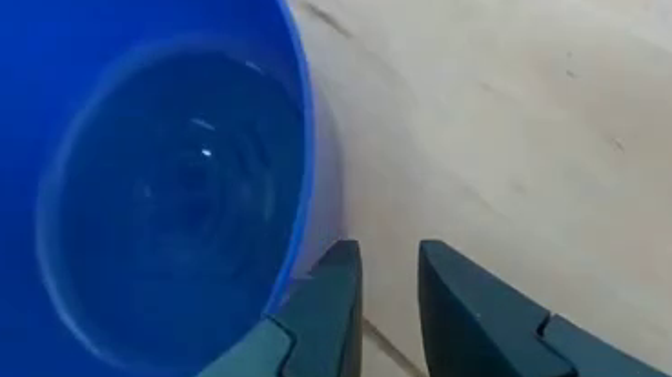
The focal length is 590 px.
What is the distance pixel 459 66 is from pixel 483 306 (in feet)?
0.25

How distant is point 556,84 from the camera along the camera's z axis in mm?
129

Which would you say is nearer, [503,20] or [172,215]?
[503,20]

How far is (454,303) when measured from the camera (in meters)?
0.08

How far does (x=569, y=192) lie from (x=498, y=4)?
47 millimetres

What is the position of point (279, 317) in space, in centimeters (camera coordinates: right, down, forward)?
(-0.7, 1.6, 7.5)

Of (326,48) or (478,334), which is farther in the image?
(326,48)

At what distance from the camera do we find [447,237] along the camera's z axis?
0.13 meters

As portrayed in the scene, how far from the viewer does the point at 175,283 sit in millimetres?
156

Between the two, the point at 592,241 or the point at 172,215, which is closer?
the point at 592,241

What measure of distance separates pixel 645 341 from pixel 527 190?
3.7cm

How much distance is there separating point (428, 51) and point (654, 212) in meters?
0.06

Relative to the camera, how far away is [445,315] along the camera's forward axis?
0.292 ft

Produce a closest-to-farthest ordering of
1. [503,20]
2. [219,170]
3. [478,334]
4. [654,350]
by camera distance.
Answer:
[478,334]
[654,350]
[503,20]
[219,170]

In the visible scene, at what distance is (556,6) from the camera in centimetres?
13.2

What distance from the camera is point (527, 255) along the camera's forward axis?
4.95 inches

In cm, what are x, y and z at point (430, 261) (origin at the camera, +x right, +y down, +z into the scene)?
(1.6, 1.2, 9.7)

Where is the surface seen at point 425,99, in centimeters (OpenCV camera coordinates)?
(2.1, -2.1, 14.0)

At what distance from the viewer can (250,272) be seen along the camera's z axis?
0.489ft

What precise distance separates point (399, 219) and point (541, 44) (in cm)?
5.1

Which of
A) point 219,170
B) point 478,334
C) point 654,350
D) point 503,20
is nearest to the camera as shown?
point 478,334

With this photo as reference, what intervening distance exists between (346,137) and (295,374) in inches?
3.57

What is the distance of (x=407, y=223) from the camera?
5.40 inches
